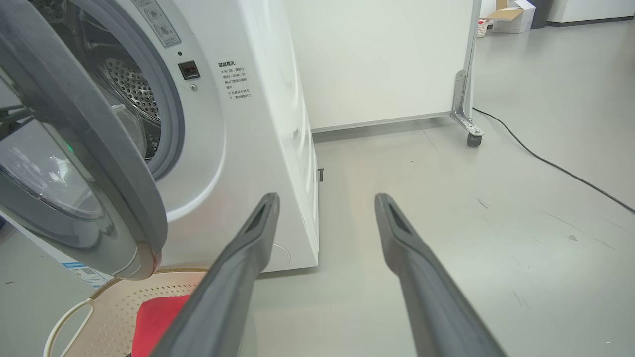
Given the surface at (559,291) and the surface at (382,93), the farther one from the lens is the surface at (382,93).
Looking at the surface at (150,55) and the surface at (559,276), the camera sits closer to the surface at (150,55).
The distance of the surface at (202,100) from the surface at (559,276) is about 27.1 inches.
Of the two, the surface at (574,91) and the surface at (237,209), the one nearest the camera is the surface at (237,209).
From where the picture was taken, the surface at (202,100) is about 12.2 inches away.
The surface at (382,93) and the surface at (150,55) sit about 28.7 inches from each other.
